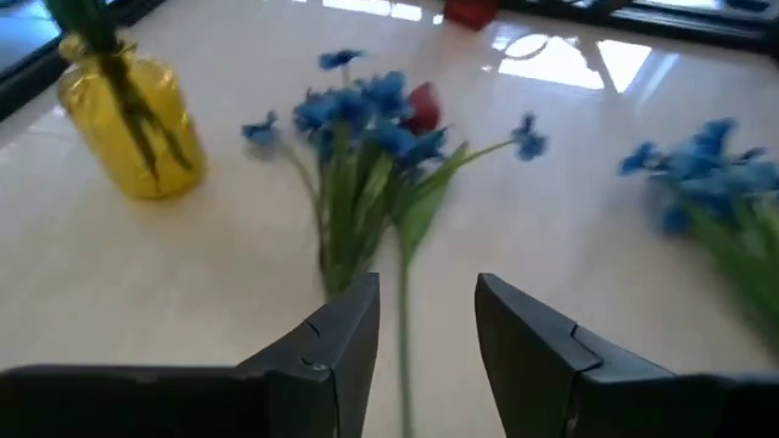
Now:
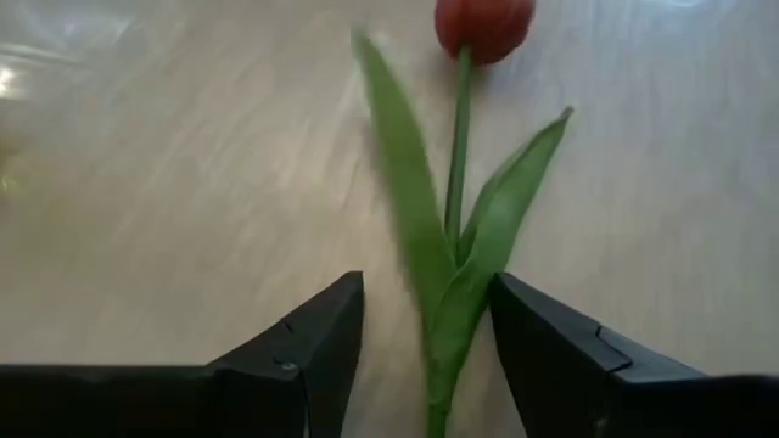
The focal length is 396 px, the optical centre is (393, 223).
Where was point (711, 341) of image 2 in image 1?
[506, 240]
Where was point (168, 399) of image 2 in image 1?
on the gripper
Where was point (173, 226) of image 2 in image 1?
[295, 199]
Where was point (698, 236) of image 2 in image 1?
[507, 207]
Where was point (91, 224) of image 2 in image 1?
[260, 198]
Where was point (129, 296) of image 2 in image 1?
[281, 222]
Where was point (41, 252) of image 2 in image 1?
[242, 207]
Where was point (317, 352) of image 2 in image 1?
on the gripper
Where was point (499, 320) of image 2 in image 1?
on the gripper
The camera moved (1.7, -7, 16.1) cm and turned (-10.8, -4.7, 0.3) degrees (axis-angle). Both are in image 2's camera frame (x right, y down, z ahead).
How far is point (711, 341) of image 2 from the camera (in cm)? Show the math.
In image 1: (506, 240)
Lens distortion: small
With the camera's turn undone = (506, 240) rotated by (10.8, 4.7, -0.3) degrees = (543, 164)
Shift in y = 164 - 341 = -177 px
Pixels from centre = 164 - 223 = -59 px
Depth = (focal length · move down - pixels from centre · move ahead) / shift = (396 · (-7) - (-59) · 16.1) / (-177) = (-2772 - (-949.9)) / (-177) = -1822.1 / (-177) = 10.3 cm
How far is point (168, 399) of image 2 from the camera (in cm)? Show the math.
In image 1: it moves with the camera, so can't triangulate
Estimated depth ≈ 3.5 cm
